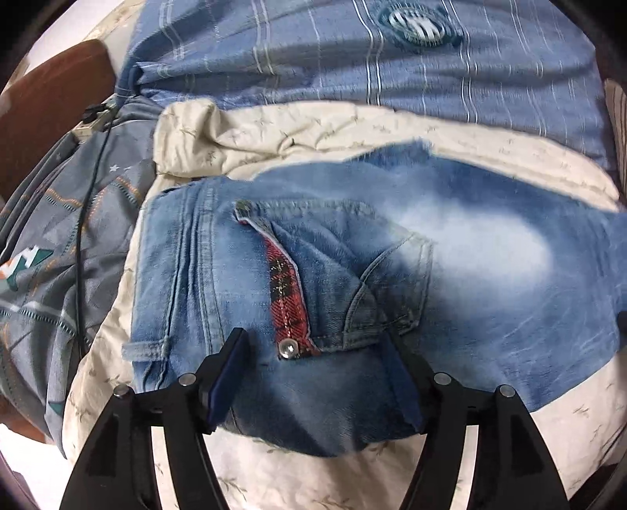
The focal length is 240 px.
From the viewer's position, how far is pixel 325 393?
0.310ft

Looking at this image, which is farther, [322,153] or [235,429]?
[322,153]

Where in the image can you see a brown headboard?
(51, 106)

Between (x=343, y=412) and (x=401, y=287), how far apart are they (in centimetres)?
8.1

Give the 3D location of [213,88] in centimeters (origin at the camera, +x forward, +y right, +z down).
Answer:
(27.4, -15.6, -28.5)

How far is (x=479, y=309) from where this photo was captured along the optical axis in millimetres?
126

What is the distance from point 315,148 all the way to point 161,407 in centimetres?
29.6

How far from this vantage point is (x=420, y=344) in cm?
11.9

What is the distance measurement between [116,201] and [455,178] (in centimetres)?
35.1

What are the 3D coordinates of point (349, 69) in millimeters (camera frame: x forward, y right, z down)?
(257, 54, -291)

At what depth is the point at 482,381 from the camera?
0.098 metres

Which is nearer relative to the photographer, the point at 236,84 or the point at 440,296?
the point at 440,296

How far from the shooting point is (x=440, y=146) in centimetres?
23.6

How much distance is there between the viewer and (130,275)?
0.186 metres

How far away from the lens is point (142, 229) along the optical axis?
15.7cm

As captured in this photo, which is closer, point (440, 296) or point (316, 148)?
point (440, 296)

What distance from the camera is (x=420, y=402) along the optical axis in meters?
0.065

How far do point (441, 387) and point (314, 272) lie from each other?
8.6cm
